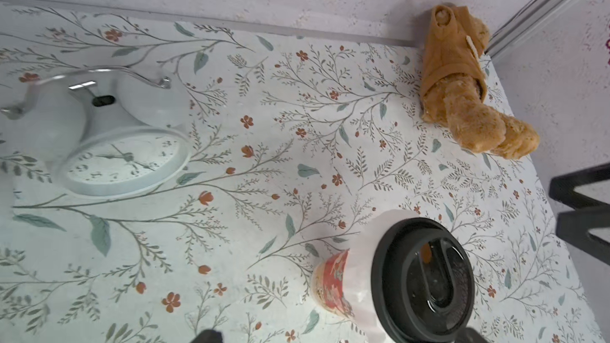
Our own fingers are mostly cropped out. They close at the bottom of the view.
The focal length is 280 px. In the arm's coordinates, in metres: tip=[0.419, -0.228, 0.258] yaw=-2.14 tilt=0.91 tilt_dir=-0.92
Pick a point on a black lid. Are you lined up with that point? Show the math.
Black lid: at (422, 285)
Spot straight below the gripper: (250, 312)
Offset right in the image ≈ 0.091 m
Offset up in the image ≈ 0.020 m
Image right, in the arm's axes = (cos(yaw), sin(yaw)) = (cos(-2.14), sin(-2.14)) = (-0.539, -0.842)
Image up, in the arm's axes = (-sin(yaw), cos(yaw)) = (0.842, -0.539)
Move = offset right × image right + offset up × image up = 0.091 × (-0.539, -0.842) + 0.020 × (0.842, -0.539) = (-0.032, -0.087) m
New position = tip + move = (0.419, -0.228) + (-0.032, -0.087) = (0.387, -0.315) m
Distance to move = √((-0.032)² + (-0.087)²) = 0.093 m
Lined up (within 0.02 m)? 0.093 ≥ 0.02, so no
